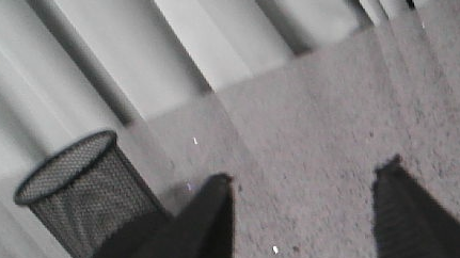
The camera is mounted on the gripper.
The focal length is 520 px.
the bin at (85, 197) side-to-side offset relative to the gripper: left by 17.0 centimeters
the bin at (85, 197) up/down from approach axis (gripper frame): down by 17.2 centimeters
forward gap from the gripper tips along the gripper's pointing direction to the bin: 25.5 centimeters
